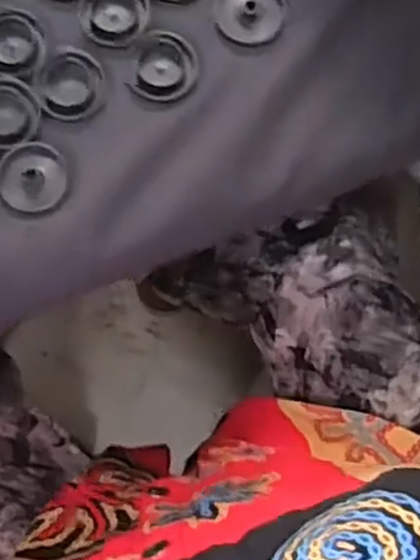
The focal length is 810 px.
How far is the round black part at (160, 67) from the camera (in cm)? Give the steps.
Opposite edges: (164, 31), (164, 104)
True size ≈ 3.6 cm
Apparent size = 104 - 31 = 73 px
Distance = focal length * true size / apparent size = 810 * 3.6 / 73 = 39.9 cm
